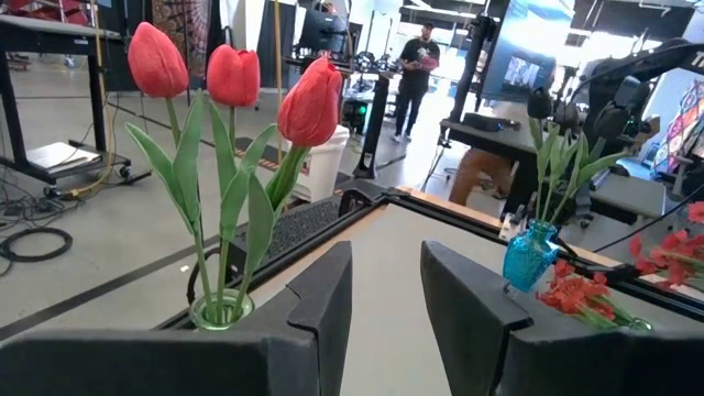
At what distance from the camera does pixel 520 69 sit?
4.524 feet

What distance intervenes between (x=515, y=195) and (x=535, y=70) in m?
0.594

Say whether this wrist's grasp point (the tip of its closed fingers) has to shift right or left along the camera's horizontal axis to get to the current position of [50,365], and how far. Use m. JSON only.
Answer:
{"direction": "left", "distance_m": 0.040}

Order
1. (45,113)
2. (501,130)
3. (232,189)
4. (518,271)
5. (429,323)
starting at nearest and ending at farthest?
(232,189) → (429,323) → (518,271) → (501,130) → (45,113)

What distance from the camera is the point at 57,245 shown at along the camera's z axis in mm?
1834

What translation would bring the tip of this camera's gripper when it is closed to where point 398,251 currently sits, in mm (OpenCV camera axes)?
(76, 78, 586)

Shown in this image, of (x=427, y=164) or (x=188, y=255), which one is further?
(x=427, y=164)

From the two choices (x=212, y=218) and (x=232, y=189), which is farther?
(x=212, y=218)

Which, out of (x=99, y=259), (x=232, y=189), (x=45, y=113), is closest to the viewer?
(x=232, y=189)

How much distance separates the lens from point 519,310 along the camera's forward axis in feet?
0.209

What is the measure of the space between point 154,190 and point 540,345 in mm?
2967

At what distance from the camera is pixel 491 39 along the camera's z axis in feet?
3.979

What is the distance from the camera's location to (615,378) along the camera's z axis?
0.122 ft

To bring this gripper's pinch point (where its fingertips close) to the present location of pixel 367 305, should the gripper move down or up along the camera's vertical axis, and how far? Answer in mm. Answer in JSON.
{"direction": "down", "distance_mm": 135}

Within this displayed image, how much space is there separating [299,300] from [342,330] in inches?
0.88

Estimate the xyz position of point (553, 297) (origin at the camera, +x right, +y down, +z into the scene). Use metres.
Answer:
(0.324, 0.156, 0.575)

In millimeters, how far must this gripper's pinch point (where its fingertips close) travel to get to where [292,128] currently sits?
107

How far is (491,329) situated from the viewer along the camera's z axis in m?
0.063

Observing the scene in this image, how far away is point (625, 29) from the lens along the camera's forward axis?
4.230 metres

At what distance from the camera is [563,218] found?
609mm

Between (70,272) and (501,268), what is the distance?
75.54 inches

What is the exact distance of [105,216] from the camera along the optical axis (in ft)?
7.142

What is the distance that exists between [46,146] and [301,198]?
6.047 ft

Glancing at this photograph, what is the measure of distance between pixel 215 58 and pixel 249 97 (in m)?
0.037

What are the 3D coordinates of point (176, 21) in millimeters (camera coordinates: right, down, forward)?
(-2729, -2757, 5403)

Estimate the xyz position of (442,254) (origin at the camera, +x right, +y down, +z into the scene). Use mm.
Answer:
(23, 14, 93)
